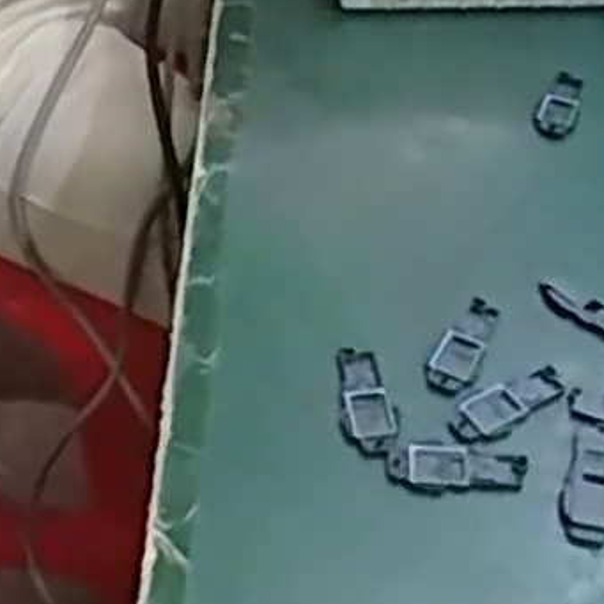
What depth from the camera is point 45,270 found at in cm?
75.2

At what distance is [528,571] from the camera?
345mm

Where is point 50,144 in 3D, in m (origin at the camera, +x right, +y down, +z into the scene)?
(-0.146, -0.092, 0.706)

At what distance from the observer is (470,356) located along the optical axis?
391 millimetres

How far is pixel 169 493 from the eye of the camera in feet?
1.169

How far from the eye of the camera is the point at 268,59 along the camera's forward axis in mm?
499

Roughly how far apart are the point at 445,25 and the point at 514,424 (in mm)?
216

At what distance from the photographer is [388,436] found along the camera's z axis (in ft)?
1.206

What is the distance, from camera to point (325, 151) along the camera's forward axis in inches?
18.69

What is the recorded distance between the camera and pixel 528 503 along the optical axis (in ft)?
1.177

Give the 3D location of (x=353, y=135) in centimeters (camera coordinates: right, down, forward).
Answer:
(2.0, -6.5, 47.4)

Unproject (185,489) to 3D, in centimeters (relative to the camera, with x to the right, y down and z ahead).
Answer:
(-3.3, 5.4, 35.6)

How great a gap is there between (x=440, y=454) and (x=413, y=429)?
0.012 metres

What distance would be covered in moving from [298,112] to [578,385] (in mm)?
161

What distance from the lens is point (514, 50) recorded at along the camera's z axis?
512 millimetres
